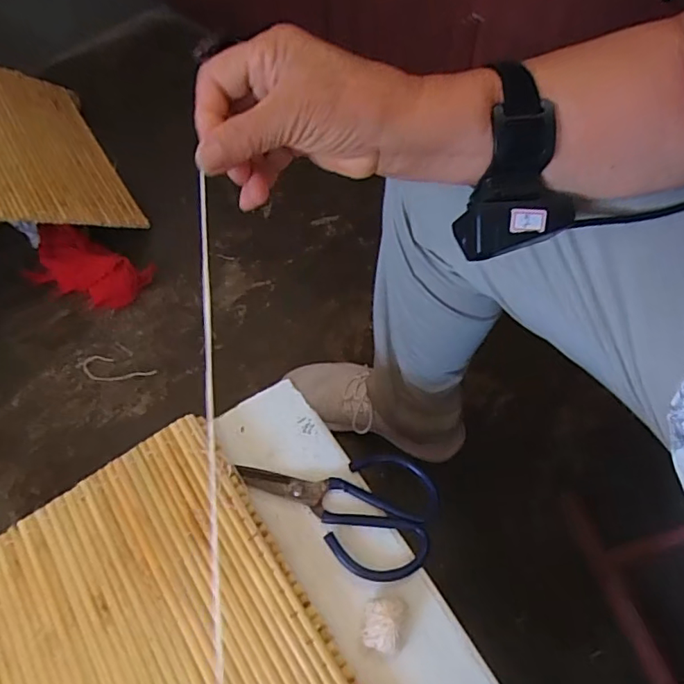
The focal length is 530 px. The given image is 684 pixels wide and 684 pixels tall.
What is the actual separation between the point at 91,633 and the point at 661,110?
0.537 metres

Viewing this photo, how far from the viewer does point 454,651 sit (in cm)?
42.3

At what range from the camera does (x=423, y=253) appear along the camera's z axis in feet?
1.448

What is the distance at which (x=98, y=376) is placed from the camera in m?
0.827

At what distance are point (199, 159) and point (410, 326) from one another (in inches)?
11.94

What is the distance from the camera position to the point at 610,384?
0.415 metres

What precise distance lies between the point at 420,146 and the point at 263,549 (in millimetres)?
334

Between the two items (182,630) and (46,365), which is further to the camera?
(46,365)

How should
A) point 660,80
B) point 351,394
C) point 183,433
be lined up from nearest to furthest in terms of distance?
point 660,80 → point 183,433 → point 351,394

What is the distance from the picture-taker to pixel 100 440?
0.767m

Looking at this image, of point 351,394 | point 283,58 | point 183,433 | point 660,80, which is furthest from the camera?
point 351,394

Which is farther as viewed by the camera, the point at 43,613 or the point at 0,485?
the point at 0,485

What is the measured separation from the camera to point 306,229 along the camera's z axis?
3.172 feet

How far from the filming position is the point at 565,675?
2.009ft

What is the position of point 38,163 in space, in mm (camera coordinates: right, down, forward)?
(-502, -295, 878)

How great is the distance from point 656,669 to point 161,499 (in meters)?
0.569

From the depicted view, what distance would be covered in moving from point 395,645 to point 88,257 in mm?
785

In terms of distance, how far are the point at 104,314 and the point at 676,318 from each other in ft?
2.633

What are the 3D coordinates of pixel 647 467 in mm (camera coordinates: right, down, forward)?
(407, 167, 708)

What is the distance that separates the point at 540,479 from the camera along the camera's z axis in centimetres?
75.4

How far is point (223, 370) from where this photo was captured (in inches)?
32.38

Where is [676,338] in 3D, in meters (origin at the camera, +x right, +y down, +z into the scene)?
(0.237, -0.003, 0.377)

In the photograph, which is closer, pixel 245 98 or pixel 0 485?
pixel 245 98
